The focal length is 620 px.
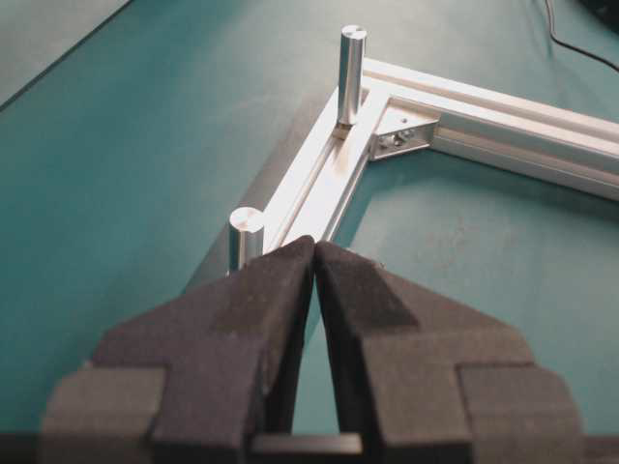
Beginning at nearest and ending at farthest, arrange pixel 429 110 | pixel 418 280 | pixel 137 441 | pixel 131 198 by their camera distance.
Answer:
1. pixel 137 441
2. pixel 418 280
3. pixel 131 198
4. pixel 429 110

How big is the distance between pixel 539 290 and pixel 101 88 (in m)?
0.29

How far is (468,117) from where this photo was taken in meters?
0.35

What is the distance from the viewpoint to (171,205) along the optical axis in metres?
0.33

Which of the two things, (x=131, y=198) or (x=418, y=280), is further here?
(x=131, y=198)

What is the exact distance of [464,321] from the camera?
0.271ft

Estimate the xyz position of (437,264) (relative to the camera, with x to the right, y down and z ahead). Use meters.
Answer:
(0.070, 0.018, 0.309)

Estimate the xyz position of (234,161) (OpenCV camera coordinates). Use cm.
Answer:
(-3.7, -3.8, 35.5)

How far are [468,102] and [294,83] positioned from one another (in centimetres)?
11.6

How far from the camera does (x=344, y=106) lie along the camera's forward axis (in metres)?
0.34

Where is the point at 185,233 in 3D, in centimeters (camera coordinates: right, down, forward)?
(-5.8, 0.3, 31.4)

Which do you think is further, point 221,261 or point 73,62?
point 73,62

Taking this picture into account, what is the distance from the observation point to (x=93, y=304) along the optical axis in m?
0.28

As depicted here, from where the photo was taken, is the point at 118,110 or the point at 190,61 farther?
the point at 190,61

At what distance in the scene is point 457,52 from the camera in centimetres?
45.6

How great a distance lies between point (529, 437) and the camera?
6.2 centimetres

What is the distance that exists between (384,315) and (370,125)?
0.28 meters

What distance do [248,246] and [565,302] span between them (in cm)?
17.4

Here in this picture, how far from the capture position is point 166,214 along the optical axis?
32.3cm

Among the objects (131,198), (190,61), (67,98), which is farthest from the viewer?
(190,61)

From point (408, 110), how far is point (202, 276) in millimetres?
162

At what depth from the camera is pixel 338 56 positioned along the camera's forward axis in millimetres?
442

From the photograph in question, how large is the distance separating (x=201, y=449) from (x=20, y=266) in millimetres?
261
